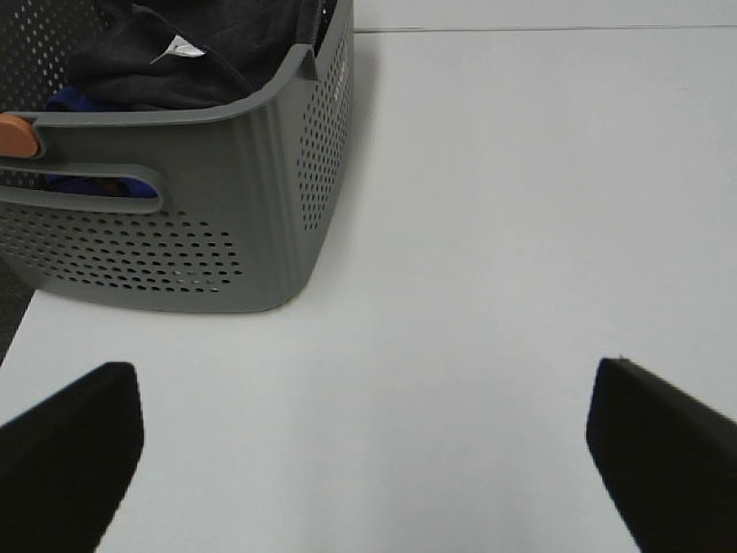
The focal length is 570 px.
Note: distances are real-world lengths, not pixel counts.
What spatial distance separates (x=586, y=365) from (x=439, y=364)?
101 millimetres

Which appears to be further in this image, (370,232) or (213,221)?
(370,232)

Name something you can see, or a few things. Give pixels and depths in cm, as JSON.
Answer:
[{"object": "grey perforated plastic basket", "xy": [230, 219], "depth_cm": 33.8}, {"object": "towel", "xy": [249, 52], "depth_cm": 44.0}, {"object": "white tag", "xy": [181, 47], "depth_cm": 41.7}]

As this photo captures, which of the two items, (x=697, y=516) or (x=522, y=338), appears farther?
(x=522, y=338)

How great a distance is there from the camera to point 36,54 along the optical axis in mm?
466

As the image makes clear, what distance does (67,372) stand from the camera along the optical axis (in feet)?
1.312

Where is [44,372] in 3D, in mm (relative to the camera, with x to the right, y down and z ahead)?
(-225, 85, 401)

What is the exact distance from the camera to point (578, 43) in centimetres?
66.6

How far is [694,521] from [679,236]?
1.437 ft

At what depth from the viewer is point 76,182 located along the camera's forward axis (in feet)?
1.126

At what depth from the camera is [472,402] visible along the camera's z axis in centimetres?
37.8

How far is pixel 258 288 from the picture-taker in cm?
39.9

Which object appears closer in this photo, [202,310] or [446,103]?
[202,310]

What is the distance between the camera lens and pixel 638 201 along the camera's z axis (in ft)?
1.633

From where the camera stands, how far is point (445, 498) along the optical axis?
340mm

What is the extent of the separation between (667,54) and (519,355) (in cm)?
44.9

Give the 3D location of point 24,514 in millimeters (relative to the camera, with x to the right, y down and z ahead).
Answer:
(-48, 37, 81)

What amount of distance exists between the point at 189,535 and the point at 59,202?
0.675ft
